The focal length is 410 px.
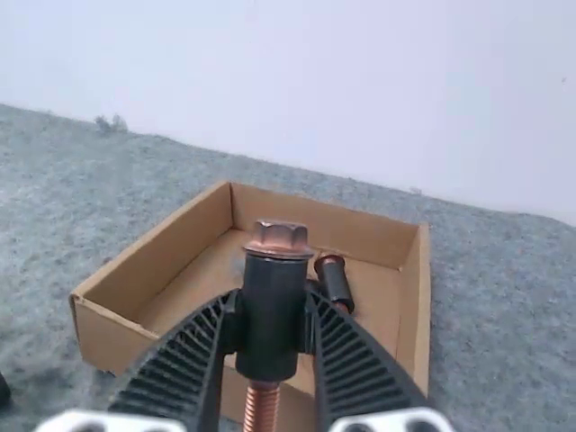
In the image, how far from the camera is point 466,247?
1.211ft

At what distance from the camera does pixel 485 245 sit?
376 mm

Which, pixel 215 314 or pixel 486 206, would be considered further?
pixel 486 206

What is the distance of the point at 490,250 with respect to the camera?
369 millimetres

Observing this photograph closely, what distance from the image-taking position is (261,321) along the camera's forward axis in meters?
0.116

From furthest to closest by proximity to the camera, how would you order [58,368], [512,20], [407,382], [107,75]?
[107,75] → [512,20] → [58,368] → [407,382]

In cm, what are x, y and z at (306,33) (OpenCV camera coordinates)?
(2.1, -17.5, 39.8)

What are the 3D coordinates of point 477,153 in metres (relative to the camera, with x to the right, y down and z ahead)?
(0.194, -0.060, 0.411)

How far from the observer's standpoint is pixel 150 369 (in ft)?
0.286

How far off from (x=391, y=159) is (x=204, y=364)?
0.384 meters

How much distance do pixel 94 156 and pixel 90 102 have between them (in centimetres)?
10.3

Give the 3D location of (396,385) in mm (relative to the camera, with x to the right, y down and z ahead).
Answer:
(23, 35, 83)

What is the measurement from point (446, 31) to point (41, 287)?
0.386m

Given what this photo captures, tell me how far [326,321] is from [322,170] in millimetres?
370

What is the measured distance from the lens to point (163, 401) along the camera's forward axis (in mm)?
79

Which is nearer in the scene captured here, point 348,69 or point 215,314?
point 215,314

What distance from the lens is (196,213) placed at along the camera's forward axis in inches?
11.92

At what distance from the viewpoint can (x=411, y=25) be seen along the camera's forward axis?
0.370 metres

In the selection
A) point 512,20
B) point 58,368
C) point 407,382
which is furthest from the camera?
point 512,20

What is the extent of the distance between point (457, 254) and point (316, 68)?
22.5cm

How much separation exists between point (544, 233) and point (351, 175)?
7.86 inches

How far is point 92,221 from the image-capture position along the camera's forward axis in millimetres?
347

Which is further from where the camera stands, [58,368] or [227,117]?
[227,117]
